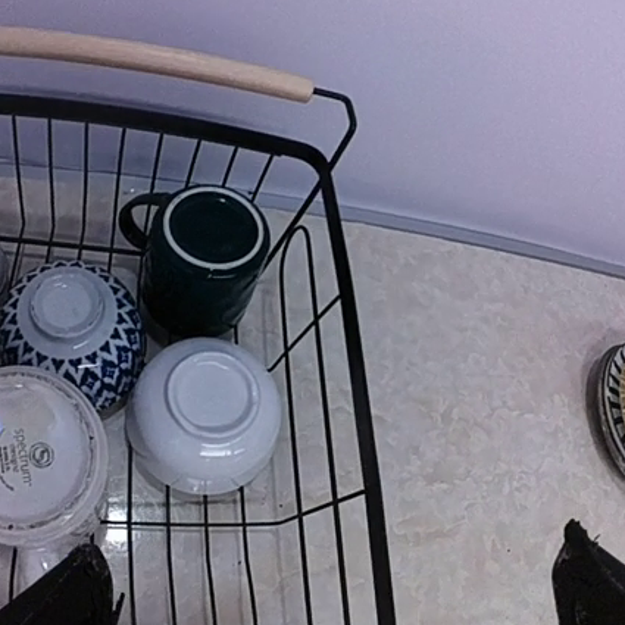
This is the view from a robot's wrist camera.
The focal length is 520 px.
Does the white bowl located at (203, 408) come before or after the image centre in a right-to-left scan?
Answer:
after
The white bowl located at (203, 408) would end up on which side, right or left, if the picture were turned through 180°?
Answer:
right
